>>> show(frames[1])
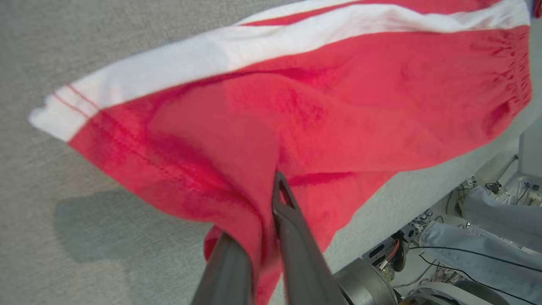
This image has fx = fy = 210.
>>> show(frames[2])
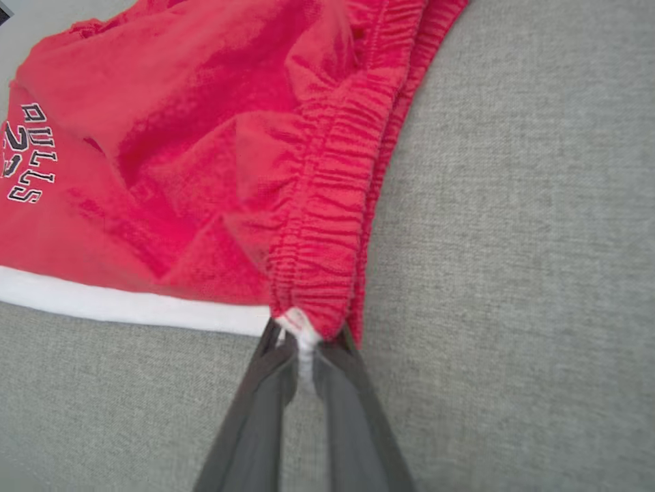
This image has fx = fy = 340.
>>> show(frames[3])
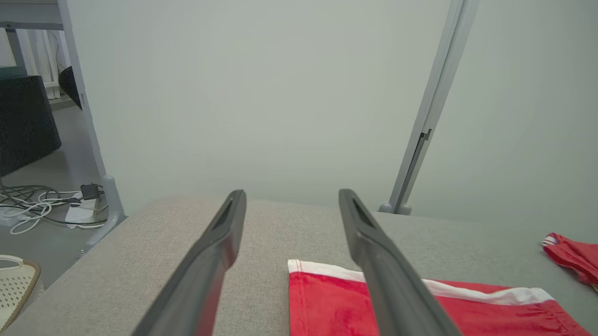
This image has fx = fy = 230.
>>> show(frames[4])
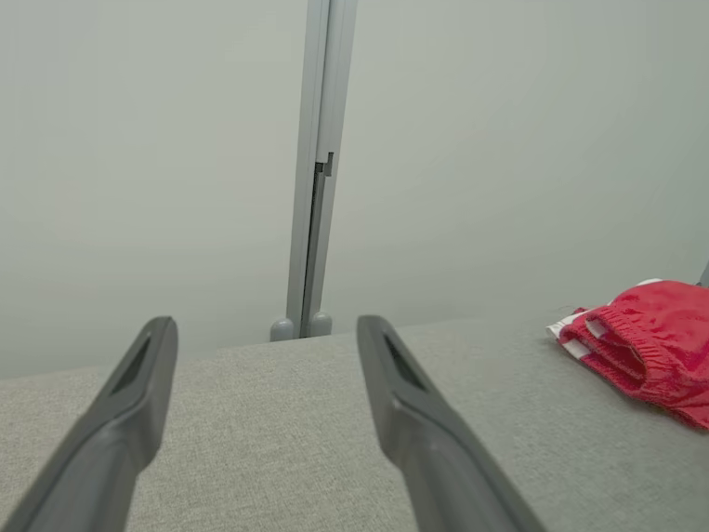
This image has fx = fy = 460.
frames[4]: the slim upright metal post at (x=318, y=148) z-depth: 27 inches
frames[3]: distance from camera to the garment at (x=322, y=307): 10 inches
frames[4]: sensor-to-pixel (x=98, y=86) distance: 20 inches
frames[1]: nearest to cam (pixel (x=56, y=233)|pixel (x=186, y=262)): Pixel (x=56, y=233)
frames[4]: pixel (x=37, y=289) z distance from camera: 21 inches
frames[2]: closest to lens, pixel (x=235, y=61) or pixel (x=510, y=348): Pixel (x=510, y=348)
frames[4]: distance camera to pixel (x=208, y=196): 24 inches
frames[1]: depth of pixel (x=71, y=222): 4 inches
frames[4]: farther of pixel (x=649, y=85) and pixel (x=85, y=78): Pixel (x=649, y=85)
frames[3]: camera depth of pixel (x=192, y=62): 25 inches
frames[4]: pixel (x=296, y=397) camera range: 13 inches
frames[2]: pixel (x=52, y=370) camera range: 6 inches
